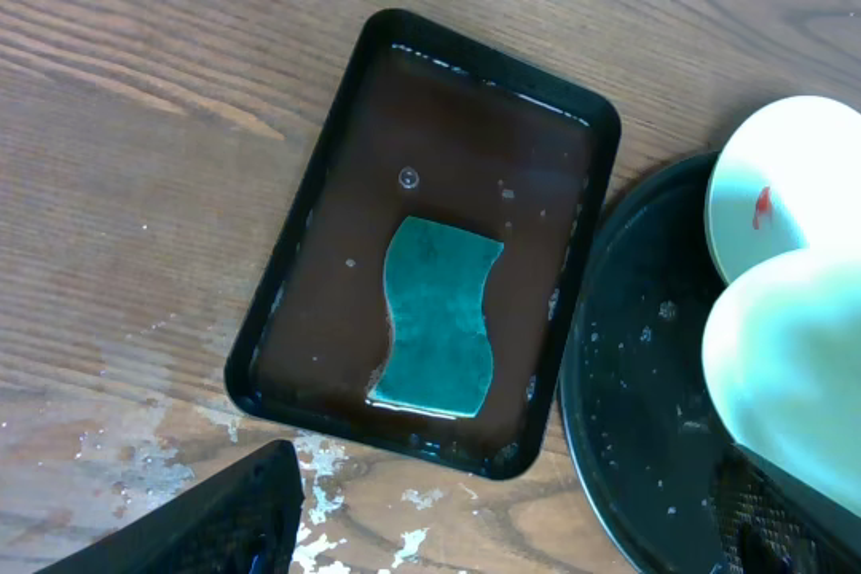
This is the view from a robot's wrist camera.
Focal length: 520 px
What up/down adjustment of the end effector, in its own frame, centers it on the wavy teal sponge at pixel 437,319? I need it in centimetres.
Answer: 9.1cm down
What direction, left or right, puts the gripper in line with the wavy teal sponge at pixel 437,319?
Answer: left
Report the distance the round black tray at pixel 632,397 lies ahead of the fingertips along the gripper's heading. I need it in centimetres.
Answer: 22.8cm
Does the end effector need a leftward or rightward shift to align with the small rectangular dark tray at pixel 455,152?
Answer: left
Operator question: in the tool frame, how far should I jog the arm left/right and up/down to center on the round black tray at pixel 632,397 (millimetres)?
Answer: 89mm right / 162mm down
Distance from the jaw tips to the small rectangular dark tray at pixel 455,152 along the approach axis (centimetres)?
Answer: 29.9cm
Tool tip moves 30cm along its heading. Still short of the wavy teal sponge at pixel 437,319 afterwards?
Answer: no
